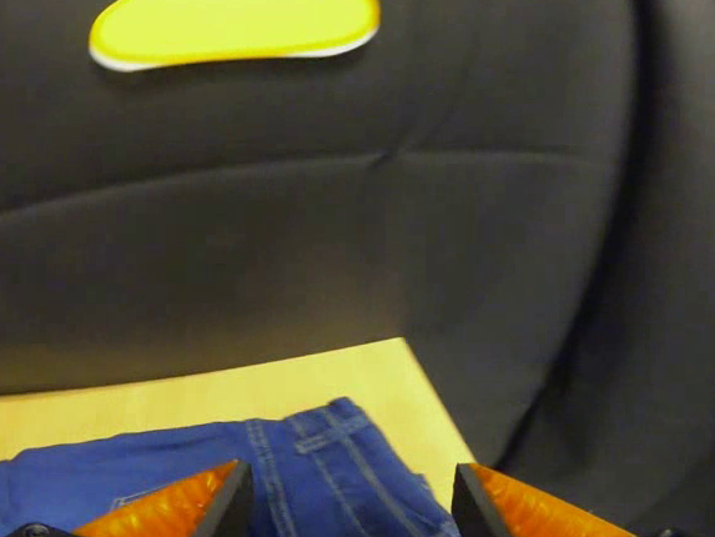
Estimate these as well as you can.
**What distance separates pixel column 352, row 11 from the camera? In centimeters, please.**
~15.8 cm

**Guess how far pixel column 468, row 251 is from the lens. In centimeters, please.**
~29.0 cm

**Estimate the distance from the camera to pixel column 242, row 101. In centimeters, please.**
~16.9 cm

**Depth check: which is nearer the camera, pixel column 333, row 345 or pixel column 31, row 120?**
pixel column 31, row 120

**Pick the nearer of pixel column 644, row 267 and pixel column 483, row 108.**
pixel column 483, row 108

**Determine the distance from pixel column 352, row 11 to pixel column 644, row 267. In centimeters, please.**
~41.8 cm

